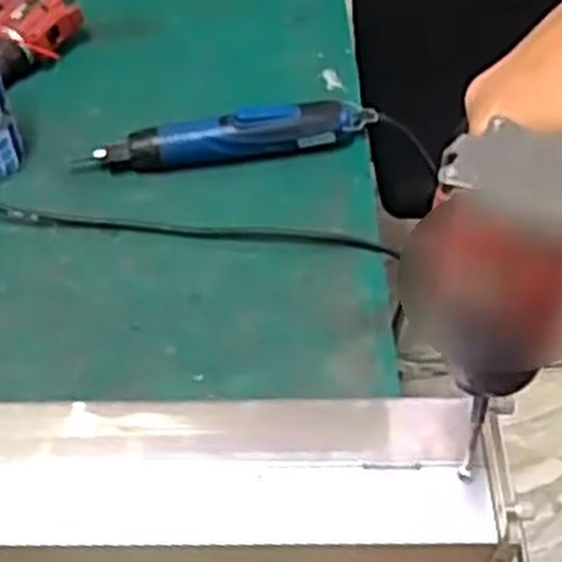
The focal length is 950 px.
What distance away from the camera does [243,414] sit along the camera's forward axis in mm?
519

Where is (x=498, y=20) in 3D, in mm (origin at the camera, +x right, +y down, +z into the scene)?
(314, -378, 1397)

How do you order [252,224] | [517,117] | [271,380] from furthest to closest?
[252,224]
[271,380]
[517,117]

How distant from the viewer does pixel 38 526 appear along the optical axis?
1.589ft

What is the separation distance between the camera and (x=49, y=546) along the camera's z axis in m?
0.48

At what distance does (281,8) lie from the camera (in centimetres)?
104.0

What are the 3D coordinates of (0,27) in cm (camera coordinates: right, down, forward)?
(-28.8, -26.0, 95.5)

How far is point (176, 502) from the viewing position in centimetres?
49.2

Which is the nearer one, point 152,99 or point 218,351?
point 218,351

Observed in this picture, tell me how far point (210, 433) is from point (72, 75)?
0.58 metres

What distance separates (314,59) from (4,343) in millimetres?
437

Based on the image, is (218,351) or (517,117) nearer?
(517,117)

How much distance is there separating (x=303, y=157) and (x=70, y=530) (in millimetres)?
508

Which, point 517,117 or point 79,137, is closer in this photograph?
point 517,117

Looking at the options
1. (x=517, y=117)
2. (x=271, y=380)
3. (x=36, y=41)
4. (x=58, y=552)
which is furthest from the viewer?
(x=36, y=41)

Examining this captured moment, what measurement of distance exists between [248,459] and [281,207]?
402mm

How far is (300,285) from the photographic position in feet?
2.69

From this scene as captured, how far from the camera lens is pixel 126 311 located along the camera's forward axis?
2.671ft

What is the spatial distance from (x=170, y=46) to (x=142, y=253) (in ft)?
0.92

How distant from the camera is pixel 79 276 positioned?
83.3cm

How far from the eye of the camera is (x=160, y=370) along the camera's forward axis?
2.534 feet

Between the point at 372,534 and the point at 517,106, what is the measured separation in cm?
23.0

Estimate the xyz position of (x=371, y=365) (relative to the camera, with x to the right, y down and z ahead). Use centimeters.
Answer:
(7.2, 6.8, 77.7)
